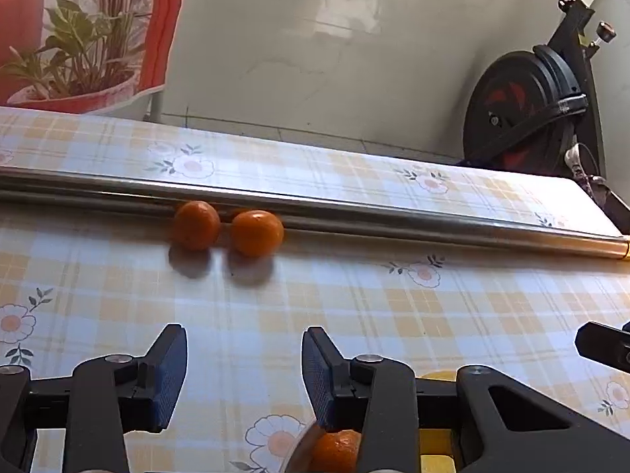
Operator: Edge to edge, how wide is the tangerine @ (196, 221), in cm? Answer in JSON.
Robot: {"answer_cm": 3.4}
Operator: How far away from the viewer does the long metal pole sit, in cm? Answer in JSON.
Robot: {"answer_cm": 37.1}
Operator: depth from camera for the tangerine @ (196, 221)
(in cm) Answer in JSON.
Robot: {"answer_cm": 35.6}
